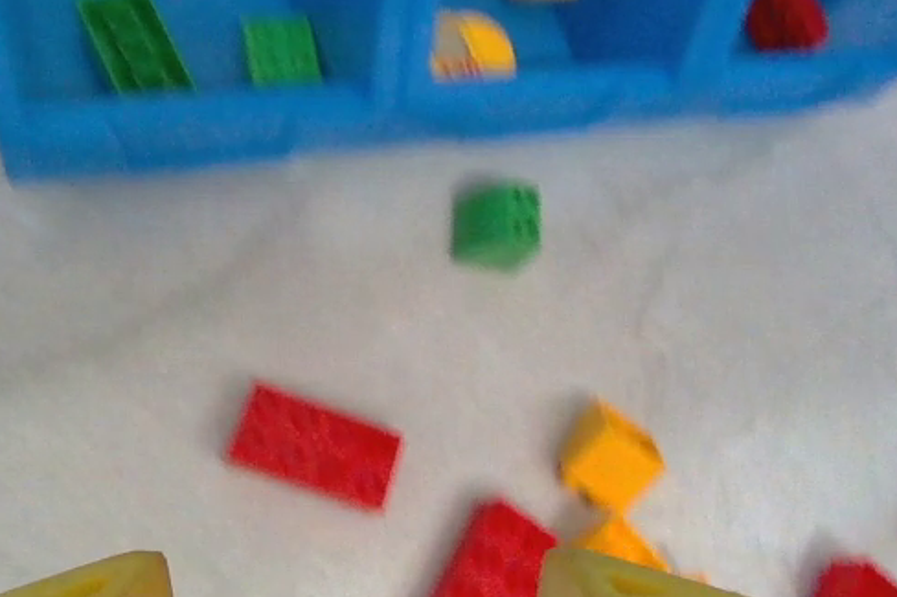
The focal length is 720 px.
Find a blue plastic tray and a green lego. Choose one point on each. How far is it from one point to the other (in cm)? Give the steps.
Blue plastic tray: pixel (649, 43), depth ≈ 34.2 cm
Green lego: pixel (140, 57), depth ≈ 31.2 cm
Difference across the image ≈ 23.5 cm
Depth difference = 34.2 - 31.2 = 3.0 cm
Distance = √(difference across the image² + depth difference²) = √(23.5² + 3.0²) = 23.7 cm
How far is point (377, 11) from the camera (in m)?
0.269
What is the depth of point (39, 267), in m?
0.294
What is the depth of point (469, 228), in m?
0.334
